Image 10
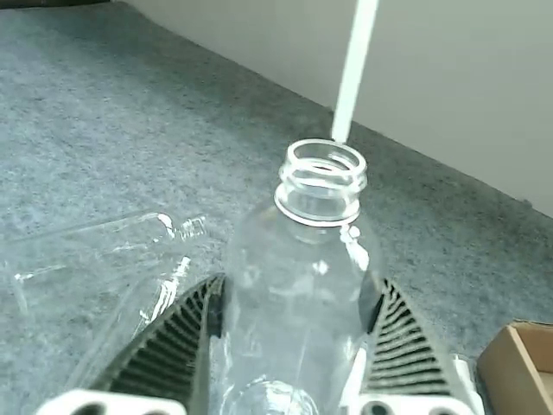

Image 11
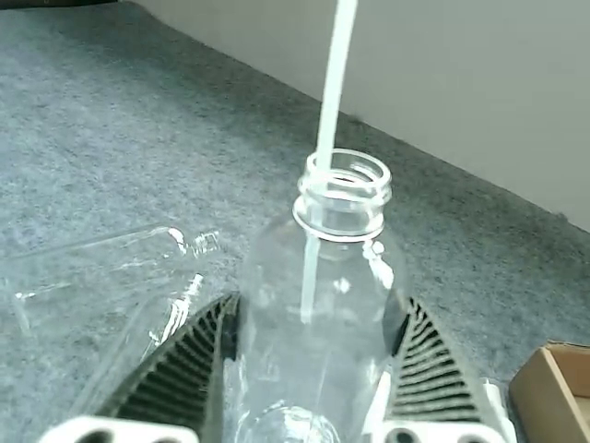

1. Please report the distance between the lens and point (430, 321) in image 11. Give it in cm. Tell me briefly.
11.3 cm.
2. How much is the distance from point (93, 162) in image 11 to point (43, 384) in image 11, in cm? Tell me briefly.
Roughly 18.9 cm in a straight line.
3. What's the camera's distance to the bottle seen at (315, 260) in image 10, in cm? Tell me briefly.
That's 10.1 cm.
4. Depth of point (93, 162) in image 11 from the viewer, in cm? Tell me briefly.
Somewhere near 33.3 cm.
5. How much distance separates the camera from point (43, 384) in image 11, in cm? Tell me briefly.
Point (43, 384) in image 11 sits about 19.8 cm away.
